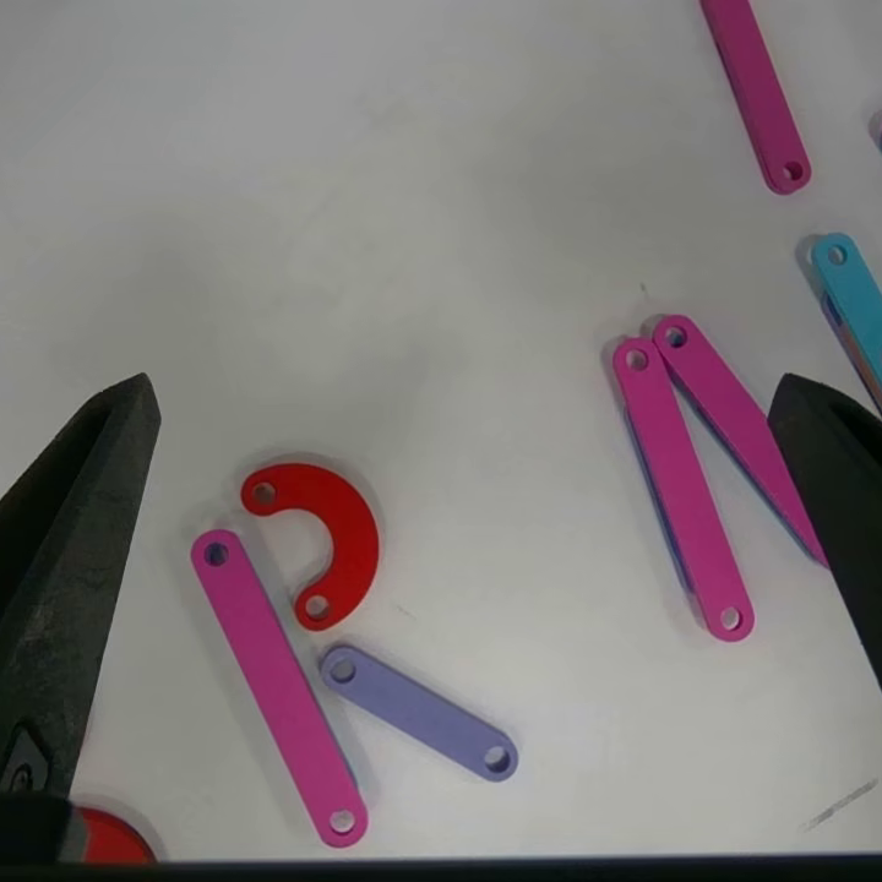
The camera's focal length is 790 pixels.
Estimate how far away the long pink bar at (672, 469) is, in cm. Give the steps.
Physical size ≈ 13.0 cm
Endpoints: (626, 340), (735, 640)
Size in the image = sqrt((735 - 626)^2 + (640 - 340)^2) = 319 px
Distance = focal length * physical size / size in the image = 790 * 13.0 / 319 = 32.2 cm
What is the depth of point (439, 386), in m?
0.332
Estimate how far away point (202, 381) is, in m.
0.326
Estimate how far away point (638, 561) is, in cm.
33.0
